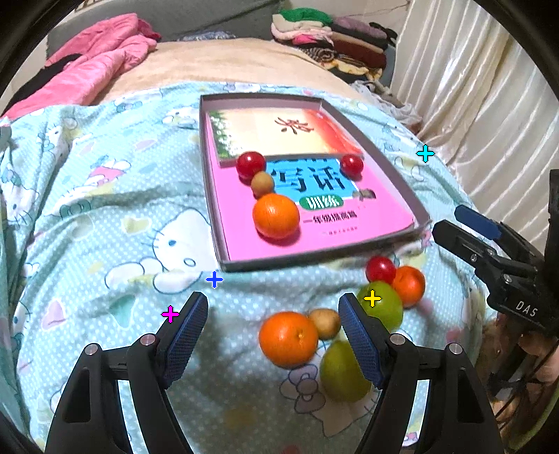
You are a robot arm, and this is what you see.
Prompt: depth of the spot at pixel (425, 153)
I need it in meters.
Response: 0.378

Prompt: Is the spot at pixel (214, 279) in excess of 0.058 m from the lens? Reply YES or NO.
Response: YES

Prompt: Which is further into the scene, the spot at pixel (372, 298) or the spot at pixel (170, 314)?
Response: spot at pixel (372, 298)

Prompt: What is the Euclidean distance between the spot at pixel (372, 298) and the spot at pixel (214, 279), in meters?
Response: 0.122

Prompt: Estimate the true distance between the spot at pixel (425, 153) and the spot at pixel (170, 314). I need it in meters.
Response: 0.547

